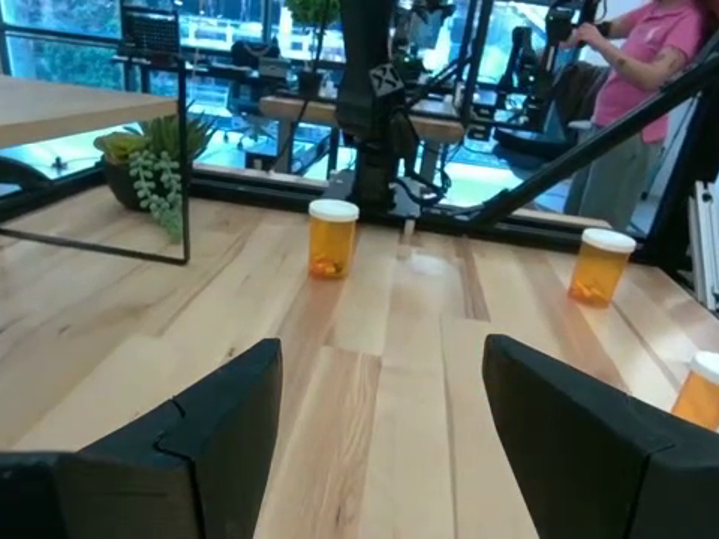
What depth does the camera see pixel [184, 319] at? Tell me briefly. Relative to the camera, pixel [184, 319] sits at a depth of 14.1 inches.
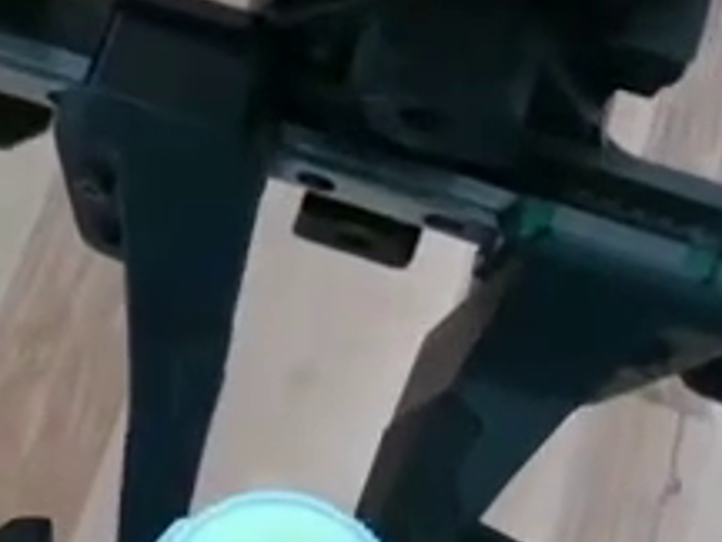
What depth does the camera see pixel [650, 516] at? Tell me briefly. Relative to the camera, pixel [650, 516] sits at a depth of 13.6 inches.
